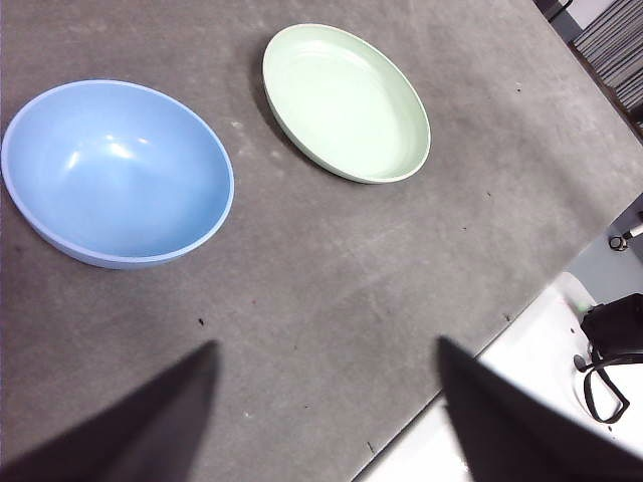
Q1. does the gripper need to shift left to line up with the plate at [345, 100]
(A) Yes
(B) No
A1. (B)

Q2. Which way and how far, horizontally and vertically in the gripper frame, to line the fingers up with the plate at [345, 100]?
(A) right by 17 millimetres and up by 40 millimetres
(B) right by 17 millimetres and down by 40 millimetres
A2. (A)

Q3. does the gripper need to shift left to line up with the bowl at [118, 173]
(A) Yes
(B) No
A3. (A)

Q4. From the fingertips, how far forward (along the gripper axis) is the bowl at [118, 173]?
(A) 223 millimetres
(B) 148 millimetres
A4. (A)

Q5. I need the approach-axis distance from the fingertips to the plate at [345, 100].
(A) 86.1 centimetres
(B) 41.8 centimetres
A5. (B)

